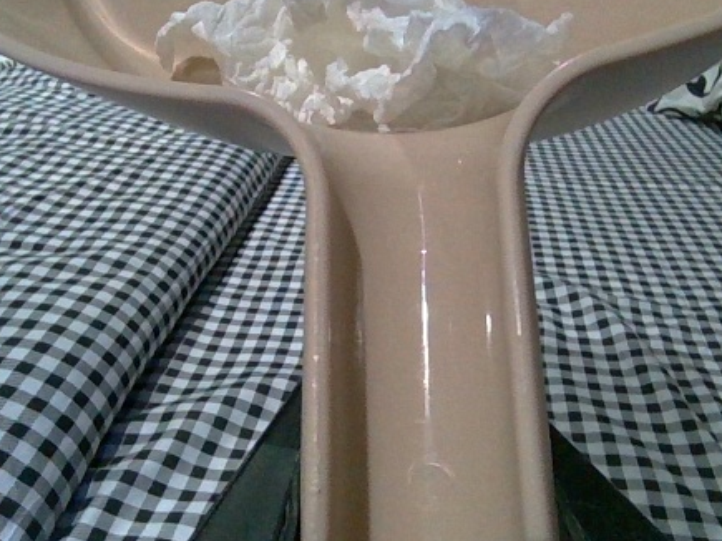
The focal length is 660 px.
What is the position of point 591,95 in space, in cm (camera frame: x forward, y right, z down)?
(9.4, 3.3, -2.5)

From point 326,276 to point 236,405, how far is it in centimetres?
45.7

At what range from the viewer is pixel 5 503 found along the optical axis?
394 millimetres

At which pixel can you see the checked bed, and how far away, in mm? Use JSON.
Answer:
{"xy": [34, 286], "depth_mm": 526}

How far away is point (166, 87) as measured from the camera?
3.67 inches

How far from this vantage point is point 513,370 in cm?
7.9

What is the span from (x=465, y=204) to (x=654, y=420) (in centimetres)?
50.0

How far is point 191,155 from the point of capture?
781mm

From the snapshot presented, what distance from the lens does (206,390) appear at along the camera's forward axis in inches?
21.20

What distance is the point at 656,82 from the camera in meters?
0.10

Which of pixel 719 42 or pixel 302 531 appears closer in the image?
pixel 302 531

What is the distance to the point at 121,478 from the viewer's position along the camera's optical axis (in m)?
0.46

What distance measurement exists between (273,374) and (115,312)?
139 millimetres

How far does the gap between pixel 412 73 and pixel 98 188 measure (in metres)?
0.64

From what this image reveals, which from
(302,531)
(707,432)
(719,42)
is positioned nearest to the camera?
(302,531)

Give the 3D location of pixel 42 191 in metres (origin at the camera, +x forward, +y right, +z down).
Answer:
(0.669, -0.327, -0.081)

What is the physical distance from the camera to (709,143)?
1093 millimetres

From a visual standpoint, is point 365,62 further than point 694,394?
No
